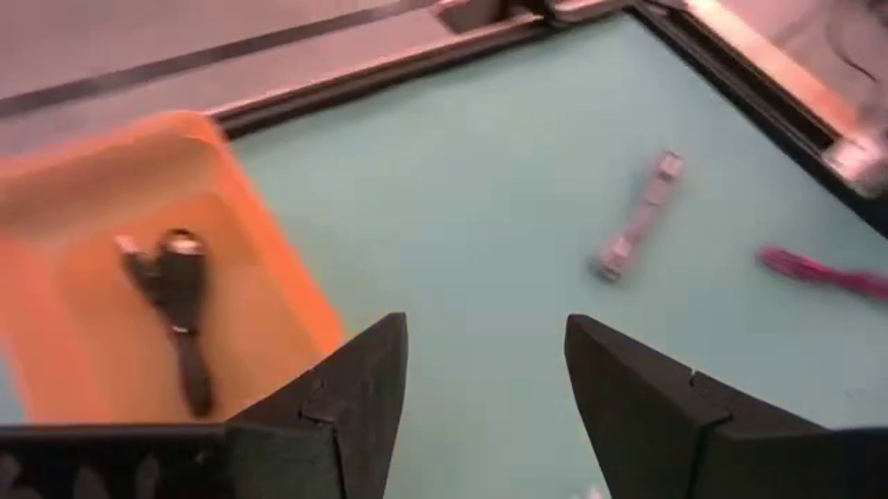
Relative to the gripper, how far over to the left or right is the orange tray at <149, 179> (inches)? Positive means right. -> -8.5
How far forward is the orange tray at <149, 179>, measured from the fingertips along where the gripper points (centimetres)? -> 20.6
